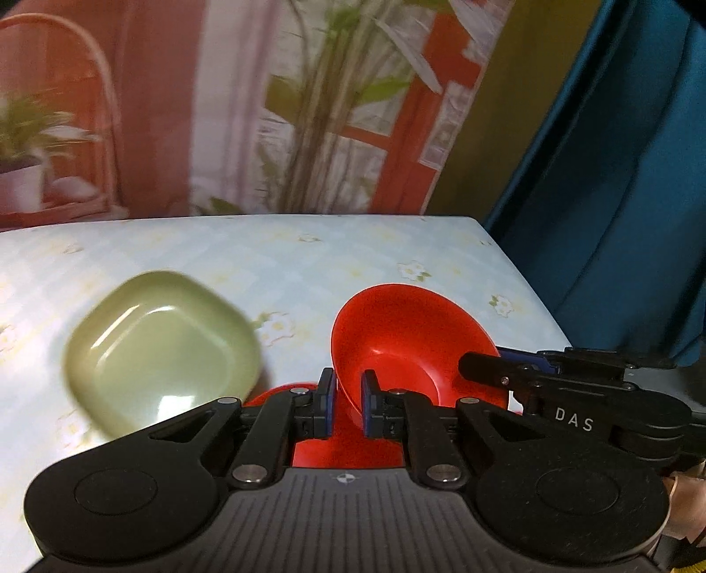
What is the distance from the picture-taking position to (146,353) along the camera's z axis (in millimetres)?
240

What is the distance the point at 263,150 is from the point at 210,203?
12.2 centimetres

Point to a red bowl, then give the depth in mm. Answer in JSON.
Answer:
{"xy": [411, 336], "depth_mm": 226}

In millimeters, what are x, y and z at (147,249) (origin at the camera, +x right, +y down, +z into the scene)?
(-235, -55, 335)

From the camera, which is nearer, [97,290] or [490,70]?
[97,290]

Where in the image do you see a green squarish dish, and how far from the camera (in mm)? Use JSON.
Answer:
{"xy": [163, 347], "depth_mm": 249}

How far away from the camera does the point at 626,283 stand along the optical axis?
12.84 inches

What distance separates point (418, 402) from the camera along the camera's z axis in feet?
0.326

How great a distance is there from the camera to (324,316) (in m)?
0.338

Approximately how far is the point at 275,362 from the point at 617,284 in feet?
1.464

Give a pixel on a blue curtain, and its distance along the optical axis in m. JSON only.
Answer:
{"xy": [617, 186], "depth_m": 0.325}

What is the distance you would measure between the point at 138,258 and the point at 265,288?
157 millimetres

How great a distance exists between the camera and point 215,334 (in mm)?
267

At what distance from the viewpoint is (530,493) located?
0.047 meters

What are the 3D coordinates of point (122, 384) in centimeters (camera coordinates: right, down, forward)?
(-18.1, 7.1, 21.5)

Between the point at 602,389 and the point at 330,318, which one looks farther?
the point at 330,318

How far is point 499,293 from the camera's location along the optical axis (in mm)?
449

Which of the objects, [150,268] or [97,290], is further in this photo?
[150,268]

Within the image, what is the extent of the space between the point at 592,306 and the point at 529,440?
1.481ft

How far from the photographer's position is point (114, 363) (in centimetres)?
21.9
